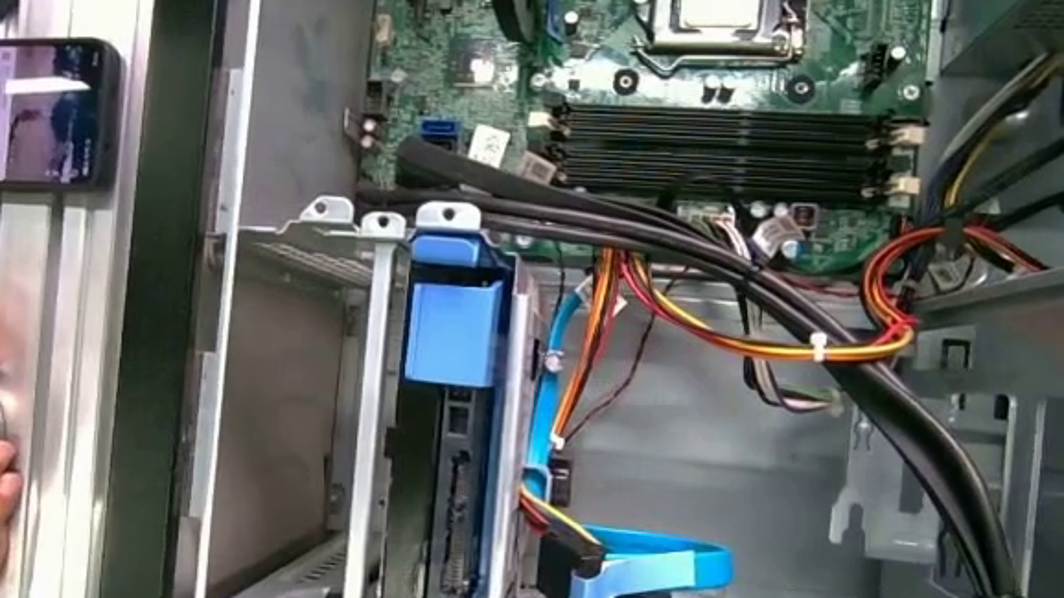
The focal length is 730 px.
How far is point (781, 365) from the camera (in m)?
0.32
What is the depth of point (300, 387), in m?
0.31
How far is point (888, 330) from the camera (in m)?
0.23
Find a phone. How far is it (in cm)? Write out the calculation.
Position in the image: (6, 113)
Endpoints: (3, 41), (3, 186)
Size in pixels = 186 - 41 = 145 px
True size ≈ 7.8 cm
Depth = focal length · true size / size in pixels = 730 · 7.8 / 145 = 39.3 cm
